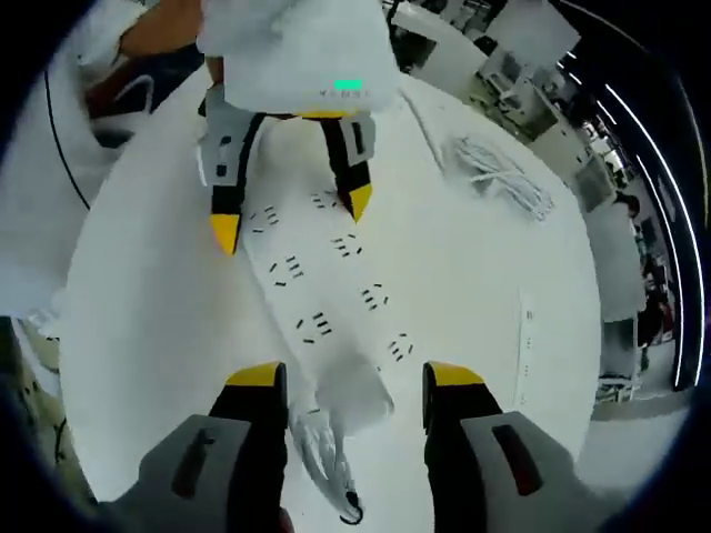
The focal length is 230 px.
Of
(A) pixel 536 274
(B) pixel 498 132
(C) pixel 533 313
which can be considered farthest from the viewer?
(B) pixel 498 132

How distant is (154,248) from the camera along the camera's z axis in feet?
0.50

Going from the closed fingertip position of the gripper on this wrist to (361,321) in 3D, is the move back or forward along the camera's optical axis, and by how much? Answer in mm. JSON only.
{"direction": "forward", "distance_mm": 37}

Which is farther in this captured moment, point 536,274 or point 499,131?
point 499,131

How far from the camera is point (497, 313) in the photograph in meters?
0.25

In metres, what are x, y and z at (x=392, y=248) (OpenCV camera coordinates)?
(0.036, -0.017, 0.225)

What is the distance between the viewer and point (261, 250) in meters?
0.17

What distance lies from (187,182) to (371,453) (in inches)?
12.22

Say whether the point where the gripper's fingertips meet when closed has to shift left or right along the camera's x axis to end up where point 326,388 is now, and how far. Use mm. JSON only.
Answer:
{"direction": "left", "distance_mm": 33}

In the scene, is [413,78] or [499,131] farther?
[499,131]

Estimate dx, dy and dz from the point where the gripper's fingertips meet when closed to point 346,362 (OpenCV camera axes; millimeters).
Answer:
(-18, 13, 29)

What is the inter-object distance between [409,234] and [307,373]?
0.16m

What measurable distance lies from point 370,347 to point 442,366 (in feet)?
0.24

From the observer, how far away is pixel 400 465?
163 millimetres

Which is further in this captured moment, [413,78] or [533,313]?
[413,78]

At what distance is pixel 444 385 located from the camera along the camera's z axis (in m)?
0.08

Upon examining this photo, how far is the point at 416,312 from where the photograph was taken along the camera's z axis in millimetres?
213

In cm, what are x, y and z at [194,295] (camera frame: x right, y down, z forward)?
(-13.0, 2.4, 15.7)

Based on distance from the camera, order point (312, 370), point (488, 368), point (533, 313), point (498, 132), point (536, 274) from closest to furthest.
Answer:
point (312, 370), point (488, 368), point (533, 313), point (536, 274), point (498, 132)

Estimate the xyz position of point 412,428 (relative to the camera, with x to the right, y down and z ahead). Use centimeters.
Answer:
(5.4, 15.3, 17.9)

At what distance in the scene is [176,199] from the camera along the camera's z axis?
0.17 meters

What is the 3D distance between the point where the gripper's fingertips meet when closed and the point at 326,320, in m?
0.05

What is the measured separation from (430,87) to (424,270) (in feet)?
1.43

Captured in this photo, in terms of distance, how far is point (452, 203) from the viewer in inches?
10.75

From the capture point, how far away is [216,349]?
0.495 feet

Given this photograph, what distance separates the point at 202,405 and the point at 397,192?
28.0 centimetres

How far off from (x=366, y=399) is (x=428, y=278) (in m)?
0.13
